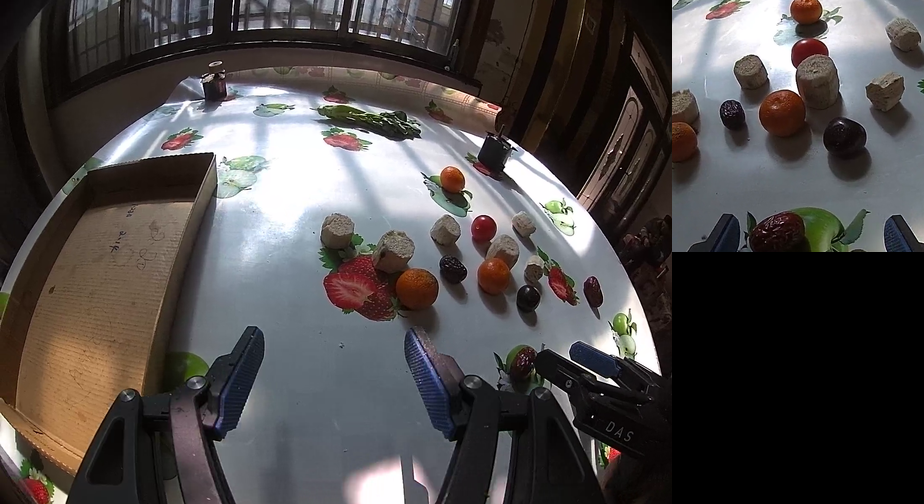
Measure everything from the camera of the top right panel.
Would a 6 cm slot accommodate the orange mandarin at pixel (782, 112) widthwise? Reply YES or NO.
YES.
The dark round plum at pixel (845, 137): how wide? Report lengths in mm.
My estimate is 26 mm.
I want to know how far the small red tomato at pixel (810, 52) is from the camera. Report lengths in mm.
Around 203 mm.
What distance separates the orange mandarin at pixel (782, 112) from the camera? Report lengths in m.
Roughly 0.168 m.
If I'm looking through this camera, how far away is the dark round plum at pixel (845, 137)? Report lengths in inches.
Maybe 6.1 in.
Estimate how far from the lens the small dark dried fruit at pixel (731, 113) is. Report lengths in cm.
Looks like 18.6 cm.
